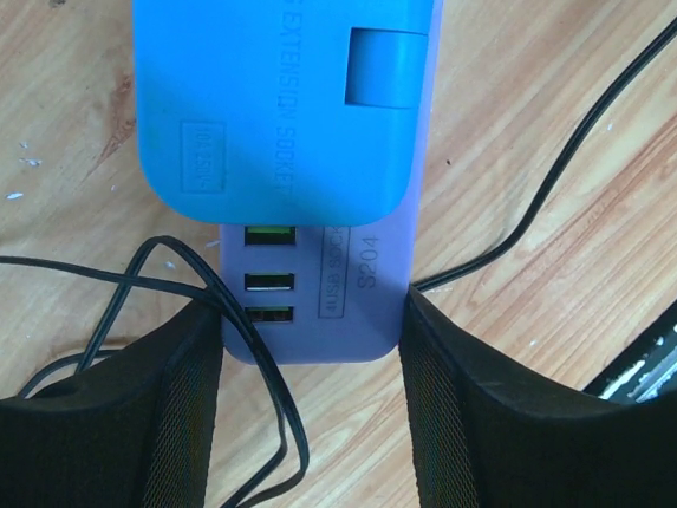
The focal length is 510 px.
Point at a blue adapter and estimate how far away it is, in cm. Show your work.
Location: (282, 26)
Edges: (137, 83), (422, 83)
Size in the image = 422 - 137 = 285 px
True size ≈ 5.4 cm
Depth = focal length × true size / size in the image = 510 × 5.4 / 285 = 9.7 cm
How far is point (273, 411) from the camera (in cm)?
18.0
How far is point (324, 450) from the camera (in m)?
0.19
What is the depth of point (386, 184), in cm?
10.5
